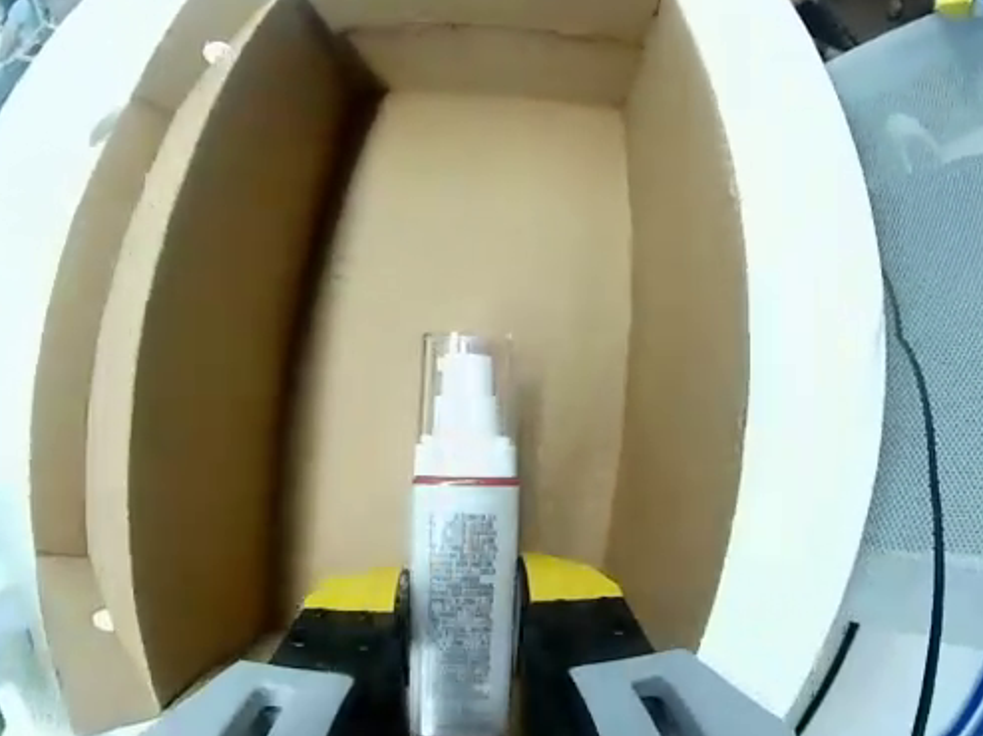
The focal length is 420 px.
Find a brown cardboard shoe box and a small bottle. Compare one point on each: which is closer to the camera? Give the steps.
Brown cardboard shoe box: at (420, 148), depth ≈ 18.2 cm
Small bottle: at (464, 514), depth ≈ 10.4 cm
Depths: 10.4 < 18.2
Closer to the camera: small bottle
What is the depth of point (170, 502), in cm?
10.6
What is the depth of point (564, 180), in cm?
17.6
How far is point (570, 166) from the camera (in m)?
0.177
